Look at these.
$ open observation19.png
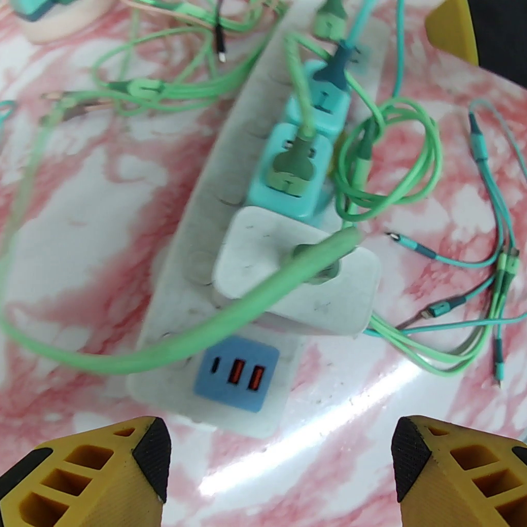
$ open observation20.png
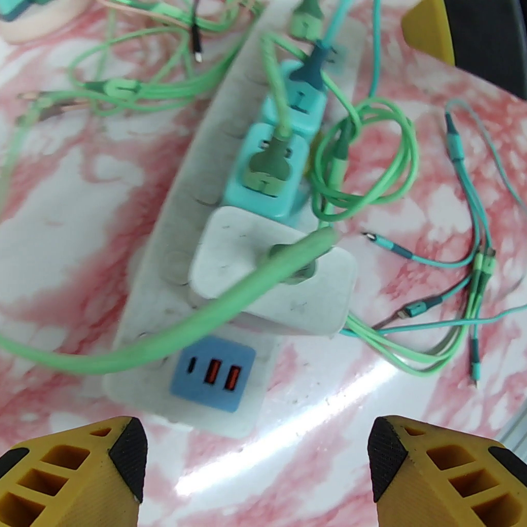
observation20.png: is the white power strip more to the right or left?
Left.
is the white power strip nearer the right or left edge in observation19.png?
Left.
